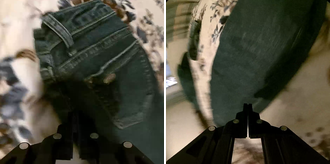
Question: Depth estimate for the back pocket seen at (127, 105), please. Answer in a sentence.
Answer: In camera coordinates, the back pocket seen at (127, 105) has a depth of 0.149 m.

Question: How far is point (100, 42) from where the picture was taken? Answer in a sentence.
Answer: The distance between the lens and point (100, 42) is 0.130 m.

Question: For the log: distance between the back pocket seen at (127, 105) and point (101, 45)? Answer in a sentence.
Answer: Measured point to point, the back pocket seen at (127, 105) and point (101, 45) are 0.094 m apart.

